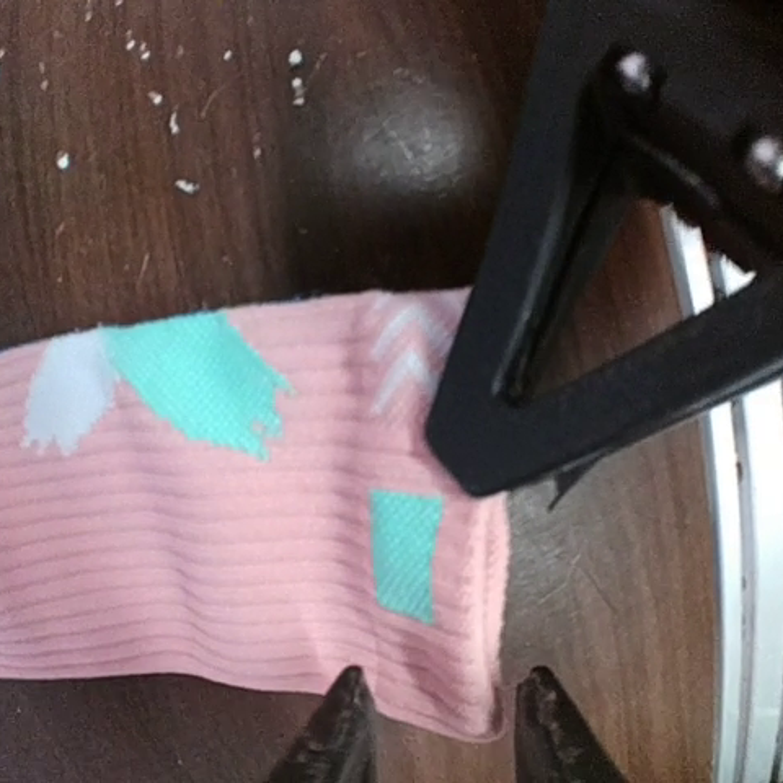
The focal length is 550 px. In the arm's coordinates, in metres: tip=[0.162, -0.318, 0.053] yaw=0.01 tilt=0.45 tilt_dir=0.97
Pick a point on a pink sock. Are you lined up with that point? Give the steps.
Pink sock: at (209, 496)
Spot straight below the gripper: (446, 692)
Offset right in the picture ~ -0.043 m
Offset up in the picture ~ 0.034 m
Picture right, in the arm's axes = (cos(yaw), sin(yaw)) = (cos(0.01), sin(0.01)) = (1.000, 0.010)
Picture up, in the arm's axes = (-sin(yaw), cos(yaw)) = (-0.010, 1.000)
Move = offset right * picture right + offset up * picture up = -0.043 * (1.000, 0.010) + 0.034 * (-0.010, 1.000) = (-0.043, 0.034) m
Goal = tip + move = (0.162, -0.318) + (-0.043, 0.034) = (0.119, -0.284) m
Length of the move = sqrt((-0.043)**2 + 0.034**2) = 0.055 m
Lined up (within 0.02 m)? 0.055 >= 0.02, so no
